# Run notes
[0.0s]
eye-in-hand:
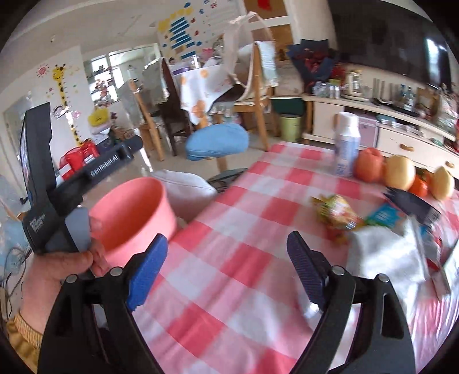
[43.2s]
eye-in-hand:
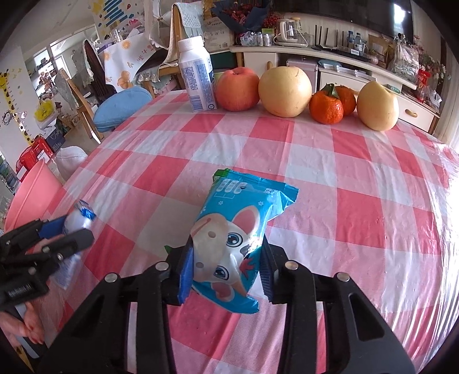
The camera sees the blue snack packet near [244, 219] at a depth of 102 mm.
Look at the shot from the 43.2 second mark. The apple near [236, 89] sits 234 mm from the camera.
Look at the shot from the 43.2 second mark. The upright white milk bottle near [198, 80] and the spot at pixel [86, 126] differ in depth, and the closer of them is the upright white milk bottle near [198, 80].
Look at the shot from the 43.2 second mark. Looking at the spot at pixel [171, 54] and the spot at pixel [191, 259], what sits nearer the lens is the spot at pixel [191, 259].
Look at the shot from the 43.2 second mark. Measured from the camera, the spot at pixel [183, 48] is 204 mm away.
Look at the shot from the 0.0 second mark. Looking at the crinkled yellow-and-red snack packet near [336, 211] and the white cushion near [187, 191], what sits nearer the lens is the crinkled yellow-and-red snack packet.
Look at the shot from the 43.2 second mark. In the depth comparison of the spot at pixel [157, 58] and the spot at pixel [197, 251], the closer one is the spot at pixel [197, 251].
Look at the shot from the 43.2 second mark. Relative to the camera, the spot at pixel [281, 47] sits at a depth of 874 mm.
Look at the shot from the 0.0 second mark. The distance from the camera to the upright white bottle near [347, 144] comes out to 278 mm.
